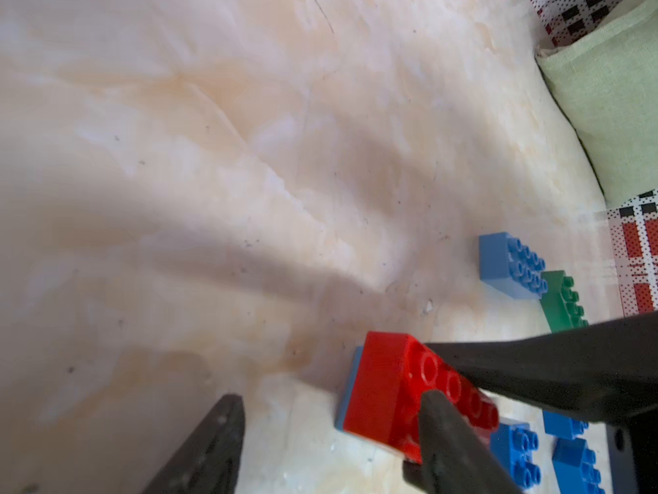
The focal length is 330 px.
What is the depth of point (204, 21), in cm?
12.1
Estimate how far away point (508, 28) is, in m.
0.39
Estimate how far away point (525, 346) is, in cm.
11.7
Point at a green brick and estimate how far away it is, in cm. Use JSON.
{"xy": [562, 310], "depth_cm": 30.0}
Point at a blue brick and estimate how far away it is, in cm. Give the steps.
Position in the image: (578, 478)
Endpoints: (559, 485), (599, 475)
Span in pixels = sqrt((599 - 559)^2 + (485 - 475)^2) = 41 px
Real span: about 3.1 cm
Depth = focal length * real span / span in pixels = 330 * 3.1 / 41 = 25.0 cm
